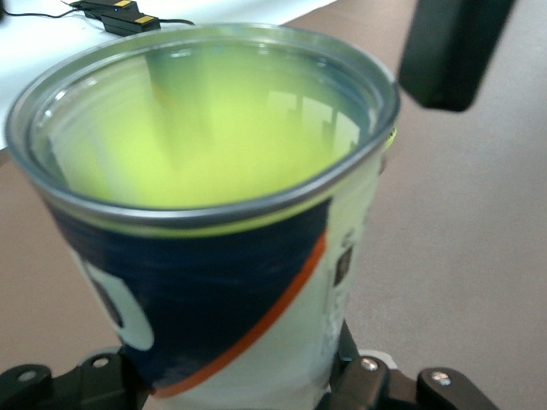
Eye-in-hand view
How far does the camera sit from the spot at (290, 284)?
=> 0.075 meters
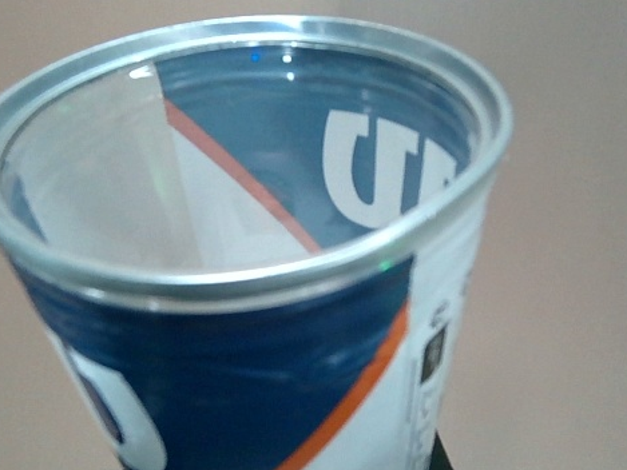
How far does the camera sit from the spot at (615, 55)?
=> 0.250 meters
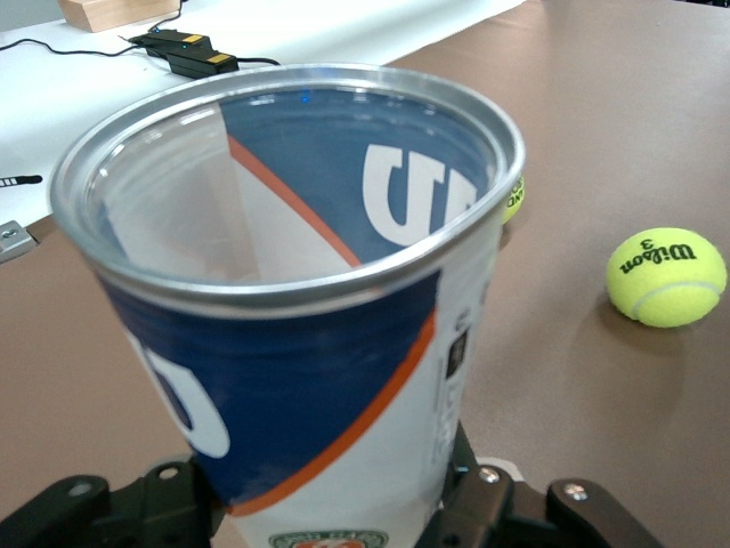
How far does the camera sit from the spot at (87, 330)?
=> 0.302 meters
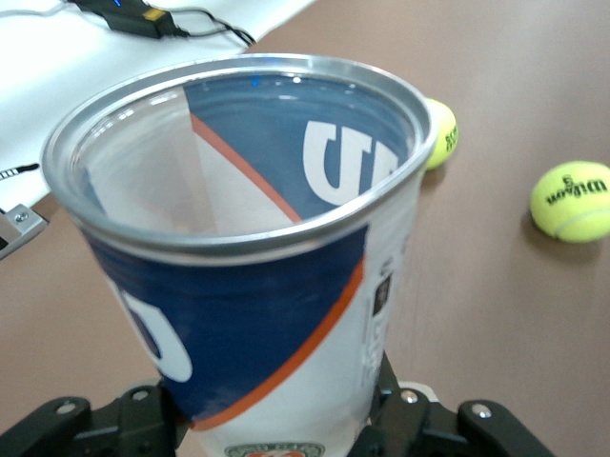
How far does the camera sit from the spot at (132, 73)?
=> 0.509 meters
